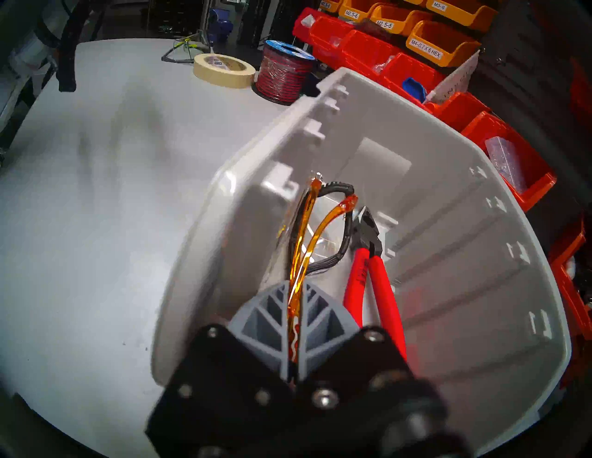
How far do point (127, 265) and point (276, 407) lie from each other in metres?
0.15

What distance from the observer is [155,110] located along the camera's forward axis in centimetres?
26.7

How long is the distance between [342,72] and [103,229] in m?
0.23

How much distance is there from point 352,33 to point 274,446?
17.41 inches

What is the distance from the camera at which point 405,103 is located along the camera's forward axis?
182mm

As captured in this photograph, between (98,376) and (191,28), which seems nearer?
(98,376)

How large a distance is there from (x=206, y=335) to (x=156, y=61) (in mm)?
515

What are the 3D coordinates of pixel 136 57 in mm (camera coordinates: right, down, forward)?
(-305, -333, 361)

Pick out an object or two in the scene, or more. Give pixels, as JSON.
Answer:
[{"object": "storage box", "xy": [480, 255]}]

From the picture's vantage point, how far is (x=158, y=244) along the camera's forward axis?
6.40 inches

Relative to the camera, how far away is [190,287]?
2.65 inches

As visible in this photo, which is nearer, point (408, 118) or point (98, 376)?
point (98, 376)

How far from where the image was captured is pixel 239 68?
413 millimetres

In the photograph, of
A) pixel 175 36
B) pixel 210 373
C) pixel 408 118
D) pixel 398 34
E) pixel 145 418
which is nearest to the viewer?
pixel 210 373

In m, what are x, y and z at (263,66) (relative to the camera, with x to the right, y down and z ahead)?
(-0.049, -0.279, 0.365)

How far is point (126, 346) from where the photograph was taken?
0.381ft

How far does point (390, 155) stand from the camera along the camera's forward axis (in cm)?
21.5

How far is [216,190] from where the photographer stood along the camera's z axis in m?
0.07
